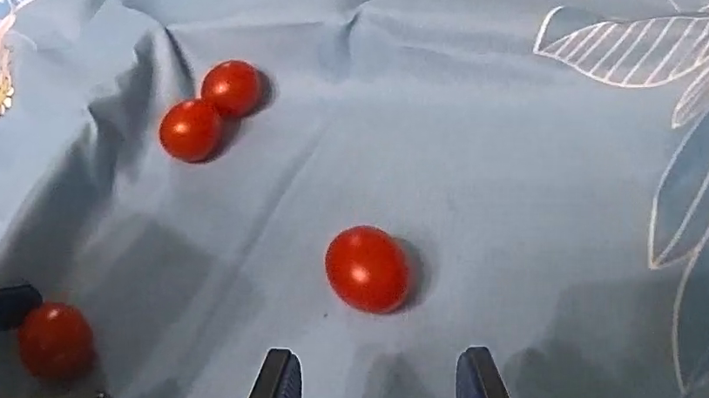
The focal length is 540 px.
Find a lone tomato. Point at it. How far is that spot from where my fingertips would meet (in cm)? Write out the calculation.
Where the fingertips would meet: at (387, 372), depth ~ 12.9 cm
Lone tomato: at (367, 270), depth ~ 16.3 cm
Ahead = object depth - fingertip depth = 16.3 - 12.9 = 3.4 cm
Right of the fingertips ~ -0.6 cm
Down from the fingertips ~ -2.3 cm
Distance = sqrt(ahead**2 + right**2 + down**2) = sqrt(3.4**2 + (-0.6)**2 + (-2.3)**2) = 4.1 cm
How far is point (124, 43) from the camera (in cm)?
25.4
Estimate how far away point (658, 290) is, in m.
0.159
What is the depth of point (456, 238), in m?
0.186
